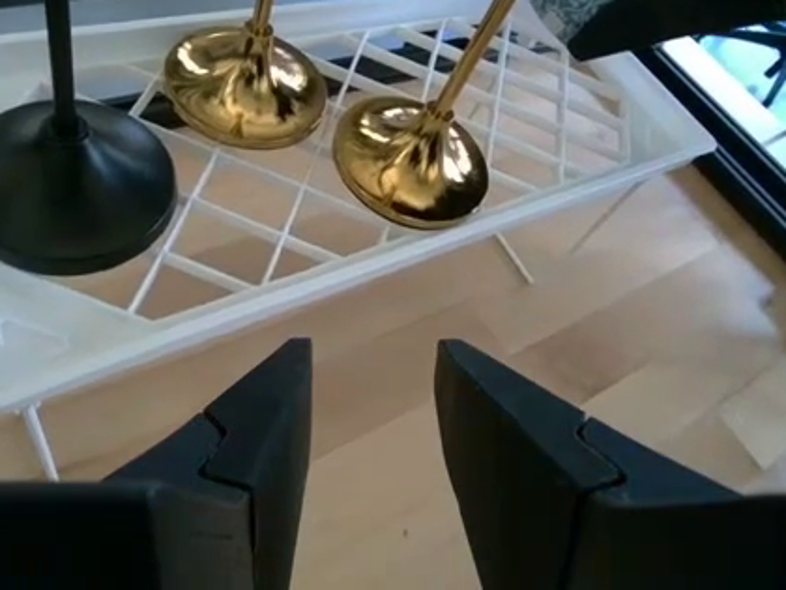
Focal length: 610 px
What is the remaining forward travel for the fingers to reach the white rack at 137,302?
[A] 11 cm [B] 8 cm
B
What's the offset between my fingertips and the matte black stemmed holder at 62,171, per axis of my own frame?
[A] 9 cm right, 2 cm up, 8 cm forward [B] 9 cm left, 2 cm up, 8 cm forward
B
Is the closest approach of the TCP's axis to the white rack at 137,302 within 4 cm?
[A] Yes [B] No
B
